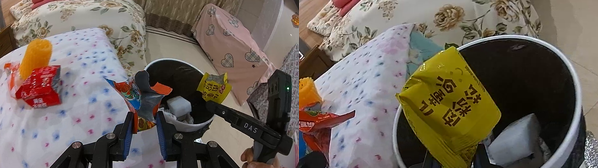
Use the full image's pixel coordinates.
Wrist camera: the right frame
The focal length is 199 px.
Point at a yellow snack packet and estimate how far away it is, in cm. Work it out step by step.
Location: (450, 105)
Endpoints: (417, 137), (485, 88)
Span in the image = √((485 - 417)² + (137 - 88)²) = 84 px
Real span ≈ 4.0 cm
Distance = focal length · real span / span in the image = 199 · 4.0 / 84 = 9.5 cm
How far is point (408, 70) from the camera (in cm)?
34.3
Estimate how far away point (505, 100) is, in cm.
29.2
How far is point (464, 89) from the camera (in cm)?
9.4
